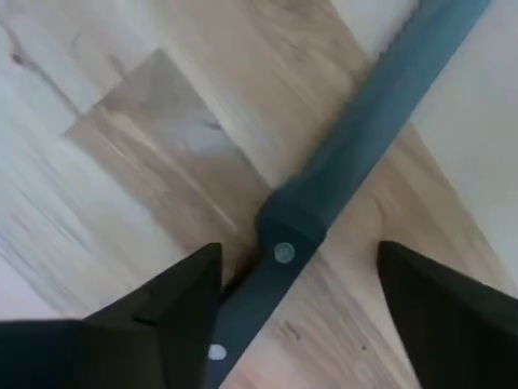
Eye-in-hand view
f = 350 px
Locate a black-handled knife with one point. Format: JSON -> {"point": [359, 162]}
